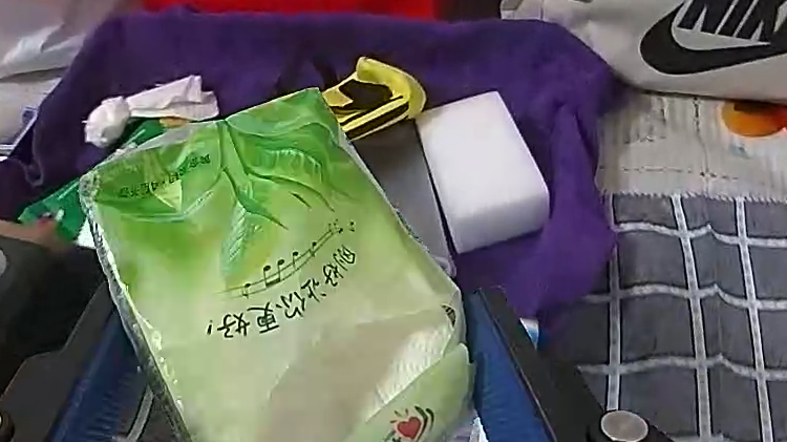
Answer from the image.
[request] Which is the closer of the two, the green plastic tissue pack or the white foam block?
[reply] That would be the green plastic tissue pack.
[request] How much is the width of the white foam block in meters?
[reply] Around 0.050 m across.
